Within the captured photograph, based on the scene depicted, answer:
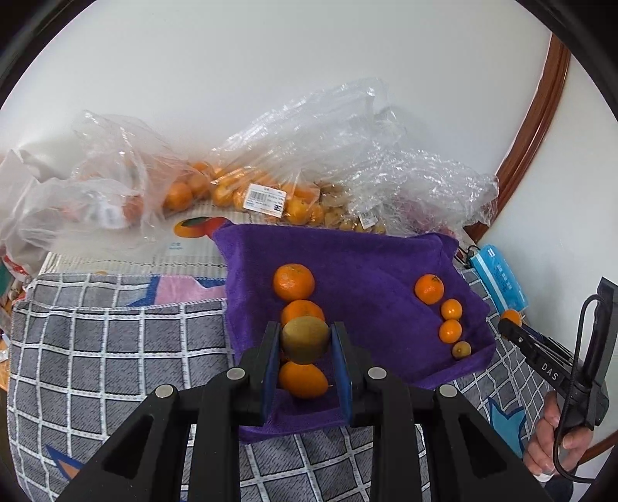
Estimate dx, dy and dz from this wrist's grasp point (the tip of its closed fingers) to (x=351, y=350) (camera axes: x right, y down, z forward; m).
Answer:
(0.019, -0.001, -0.038)

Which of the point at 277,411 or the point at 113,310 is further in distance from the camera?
the point at 113,310

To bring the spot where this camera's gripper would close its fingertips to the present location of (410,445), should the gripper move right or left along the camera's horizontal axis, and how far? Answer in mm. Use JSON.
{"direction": "right", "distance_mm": 28}

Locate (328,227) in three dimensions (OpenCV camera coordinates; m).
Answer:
(0.035, -0.061, 0.348)

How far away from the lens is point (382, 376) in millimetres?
74

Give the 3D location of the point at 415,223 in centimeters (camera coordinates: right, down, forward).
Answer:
(19.6, -8.0, 38.3)

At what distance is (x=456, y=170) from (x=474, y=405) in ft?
1.05

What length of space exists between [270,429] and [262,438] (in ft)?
0.09

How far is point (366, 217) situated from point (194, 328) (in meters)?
0.28

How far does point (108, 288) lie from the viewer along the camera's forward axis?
0.612 ft

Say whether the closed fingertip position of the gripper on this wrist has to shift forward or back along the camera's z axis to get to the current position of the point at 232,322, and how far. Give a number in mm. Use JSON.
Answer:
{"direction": "forward", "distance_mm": 52}

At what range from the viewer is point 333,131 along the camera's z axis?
1.000 feet

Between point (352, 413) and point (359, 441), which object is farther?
point (359, 441)

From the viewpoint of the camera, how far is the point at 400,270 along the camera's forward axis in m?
0.33

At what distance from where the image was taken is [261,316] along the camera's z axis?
204mm

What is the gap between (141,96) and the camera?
8.88 inches

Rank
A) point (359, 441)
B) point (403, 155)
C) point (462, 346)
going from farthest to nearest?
point (403, 155) → point (462, 346) → point (359, 441)

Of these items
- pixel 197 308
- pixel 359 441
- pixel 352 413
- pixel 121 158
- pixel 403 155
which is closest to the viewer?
pixel 352 413

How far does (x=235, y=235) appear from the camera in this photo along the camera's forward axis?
245mm

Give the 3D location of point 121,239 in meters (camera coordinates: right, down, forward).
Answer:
(-0.228, -0.036, 0.230)

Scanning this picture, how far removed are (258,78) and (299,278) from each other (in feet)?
0.99

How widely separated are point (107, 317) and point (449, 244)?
0.51 meters

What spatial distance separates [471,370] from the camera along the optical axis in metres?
0.24

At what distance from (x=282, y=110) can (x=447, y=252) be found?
1.179 feet

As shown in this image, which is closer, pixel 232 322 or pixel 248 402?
pixel 248 402

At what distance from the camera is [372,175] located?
1.097ft

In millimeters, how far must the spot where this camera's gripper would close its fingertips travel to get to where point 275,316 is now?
101
